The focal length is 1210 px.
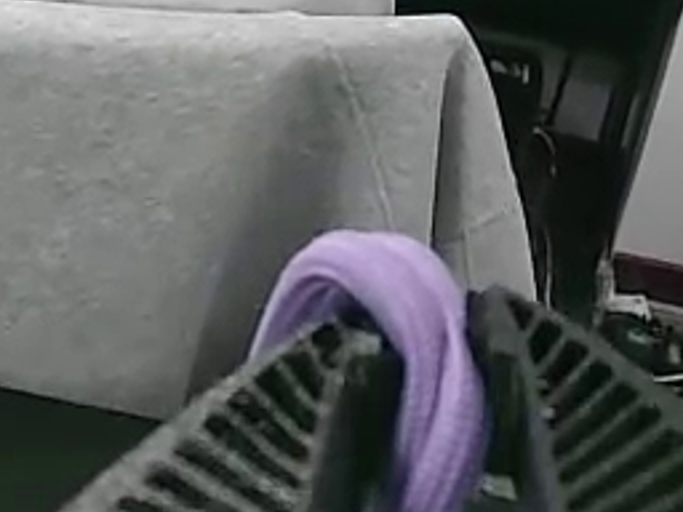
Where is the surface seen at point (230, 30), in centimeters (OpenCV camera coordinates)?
(-5.5, -11.1, 59.6)

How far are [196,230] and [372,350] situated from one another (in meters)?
0.50

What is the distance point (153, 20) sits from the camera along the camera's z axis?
0.59m

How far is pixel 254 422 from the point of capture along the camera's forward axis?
11.2 centimetres

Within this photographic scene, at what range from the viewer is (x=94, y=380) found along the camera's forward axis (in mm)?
655

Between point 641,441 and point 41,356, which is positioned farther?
point 41,356

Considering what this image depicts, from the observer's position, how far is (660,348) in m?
2.12

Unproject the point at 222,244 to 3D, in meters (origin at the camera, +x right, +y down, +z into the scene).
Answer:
(-0.060, -0.007, 0.632)

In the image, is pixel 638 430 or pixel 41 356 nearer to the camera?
pixel 638 430

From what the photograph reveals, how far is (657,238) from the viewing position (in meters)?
2.40

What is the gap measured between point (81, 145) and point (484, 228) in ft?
0.75

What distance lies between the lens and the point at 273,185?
2.061ft

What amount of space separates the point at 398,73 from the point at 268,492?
0.53 metres

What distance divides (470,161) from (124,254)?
0.19 meters

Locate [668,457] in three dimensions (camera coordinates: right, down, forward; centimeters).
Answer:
(2.8, 1.7, 10.3)

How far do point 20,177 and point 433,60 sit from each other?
0.21 metres

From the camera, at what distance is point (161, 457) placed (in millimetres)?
107

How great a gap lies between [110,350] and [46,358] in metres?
0.03

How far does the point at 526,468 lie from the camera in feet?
0.36

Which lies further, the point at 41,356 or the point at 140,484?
the point at 41,356

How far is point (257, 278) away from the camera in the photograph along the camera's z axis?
658 mm
